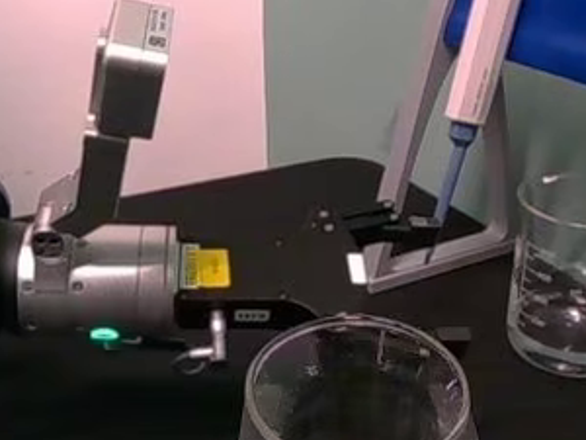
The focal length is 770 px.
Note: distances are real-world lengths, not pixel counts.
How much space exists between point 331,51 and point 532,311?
51.4 cm

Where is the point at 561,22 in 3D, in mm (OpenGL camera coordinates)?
(170, 125, -472)

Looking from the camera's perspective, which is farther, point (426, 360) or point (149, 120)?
point (149, 120)

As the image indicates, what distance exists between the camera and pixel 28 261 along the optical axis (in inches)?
14.36

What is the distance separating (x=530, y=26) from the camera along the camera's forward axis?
0.49 meters

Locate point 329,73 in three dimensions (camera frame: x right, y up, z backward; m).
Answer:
(0.046, 0.186, -0.964)

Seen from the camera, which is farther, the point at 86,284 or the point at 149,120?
the point at 86,284

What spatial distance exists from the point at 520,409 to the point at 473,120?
0.19 metres

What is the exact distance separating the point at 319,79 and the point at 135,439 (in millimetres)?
613

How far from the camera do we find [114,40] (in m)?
0.27

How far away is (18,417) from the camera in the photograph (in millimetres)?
496

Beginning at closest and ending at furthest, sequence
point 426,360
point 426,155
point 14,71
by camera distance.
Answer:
point 426,360 < point 426,155 < point 14,71

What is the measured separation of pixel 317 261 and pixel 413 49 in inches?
17.75

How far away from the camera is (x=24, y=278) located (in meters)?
0.36

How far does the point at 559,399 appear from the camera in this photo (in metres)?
0.51

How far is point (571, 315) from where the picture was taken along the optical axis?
0.51m

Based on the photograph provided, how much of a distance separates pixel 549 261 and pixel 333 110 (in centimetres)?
51.8

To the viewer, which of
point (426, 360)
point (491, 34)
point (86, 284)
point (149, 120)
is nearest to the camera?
point (426, 360)

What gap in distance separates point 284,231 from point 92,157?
1.439 feet

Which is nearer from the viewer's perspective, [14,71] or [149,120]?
[149,120]

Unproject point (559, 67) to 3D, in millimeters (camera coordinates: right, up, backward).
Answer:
(169, 96, -475)

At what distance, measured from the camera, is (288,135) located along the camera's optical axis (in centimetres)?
111.3

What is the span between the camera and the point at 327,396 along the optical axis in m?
0.18
